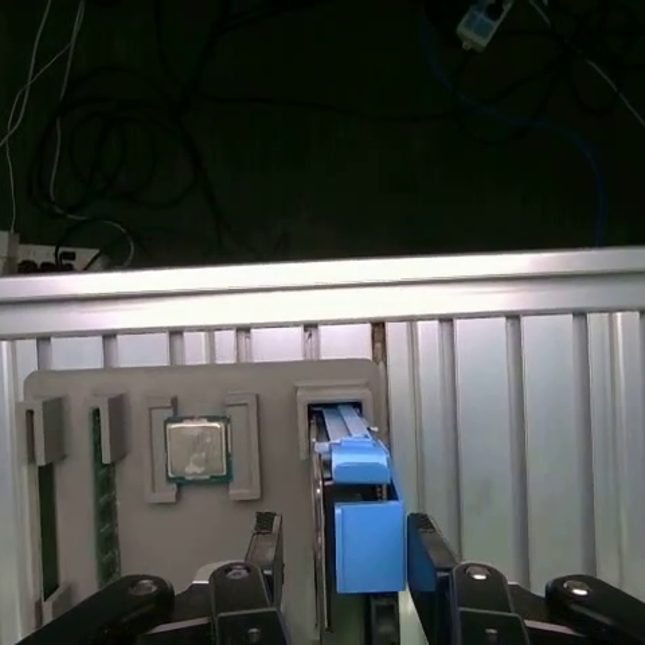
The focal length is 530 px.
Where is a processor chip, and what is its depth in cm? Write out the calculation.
Location: (195, 449)
Edge pixels: (165, 449), (229, 449)
Apparent size = 229 - 165 = 64 px
True size ≈ 3.5 cm
Depth = focal length · true size / apparent size = 530 · 3.5 / 64 = 29.0 cm
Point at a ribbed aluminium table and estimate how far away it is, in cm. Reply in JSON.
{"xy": [556, 444], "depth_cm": 31.2}
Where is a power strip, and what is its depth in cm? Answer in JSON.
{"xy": [47, 251], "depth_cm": 112.4}
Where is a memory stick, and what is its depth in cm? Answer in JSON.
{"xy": [106, 503], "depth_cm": 29.1}
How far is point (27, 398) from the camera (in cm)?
30.7
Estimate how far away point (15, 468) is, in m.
0.314
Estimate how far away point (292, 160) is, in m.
1.128
